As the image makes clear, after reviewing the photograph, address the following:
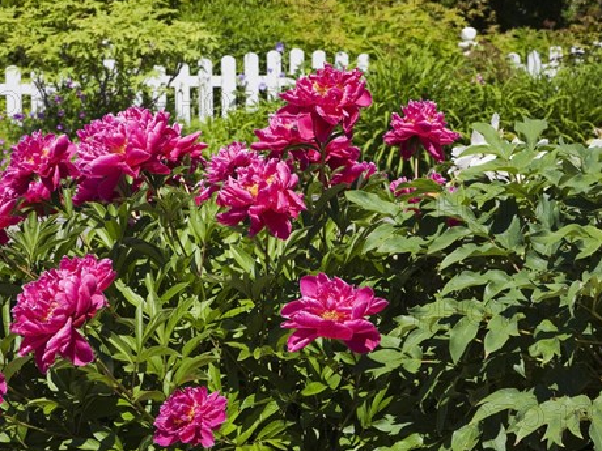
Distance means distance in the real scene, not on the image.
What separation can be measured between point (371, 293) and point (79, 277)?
0.56 metres

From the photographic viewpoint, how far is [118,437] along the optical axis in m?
2.21

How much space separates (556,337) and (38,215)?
1.27 meters

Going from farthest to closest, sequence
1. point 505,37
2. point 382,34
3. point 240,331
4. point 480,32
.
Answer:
1. point 480,32
2. point 505,37
3. point 382,34
4. point 240,331

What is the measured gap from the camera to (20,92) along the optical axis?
10.3 meters

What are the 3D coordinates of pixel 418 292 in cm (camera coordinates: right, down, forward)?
(28, 16, 250)

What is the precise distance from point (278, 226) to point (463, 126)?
567 cm

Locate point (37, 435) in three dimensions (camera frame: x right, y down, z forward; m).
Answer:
(-0.56, 0.45, 2.21)

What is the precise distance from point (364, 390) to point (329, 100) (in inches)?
26.1

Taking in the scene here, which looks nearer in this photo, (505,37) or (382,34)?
(382,34)

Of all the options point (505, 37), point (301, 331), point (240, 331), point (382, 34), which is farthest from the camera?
point (505, 37)

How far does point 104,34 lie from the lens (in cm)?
898

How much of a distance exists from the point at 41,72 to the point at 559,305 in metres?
8.03

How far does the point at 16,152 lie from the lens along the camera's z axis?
2454mm

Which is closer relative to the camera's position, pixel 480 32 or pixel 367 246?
pixel 367 246

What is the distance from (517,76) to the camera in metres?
8.56

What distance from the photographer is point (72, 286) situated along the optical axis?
1.81m

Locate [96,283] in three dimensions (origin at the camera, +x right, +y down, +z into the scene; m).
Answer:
(-0.37, 0.10, 1.85)

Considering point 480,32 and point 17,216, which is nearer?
point 17,216

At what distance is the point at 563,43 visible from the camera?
11967mm

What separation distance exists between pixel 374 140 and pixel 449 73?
1024 mm

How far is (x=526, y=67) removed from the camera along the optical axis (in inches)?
404

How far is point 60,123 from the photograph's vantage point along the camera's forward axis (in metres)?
9.37
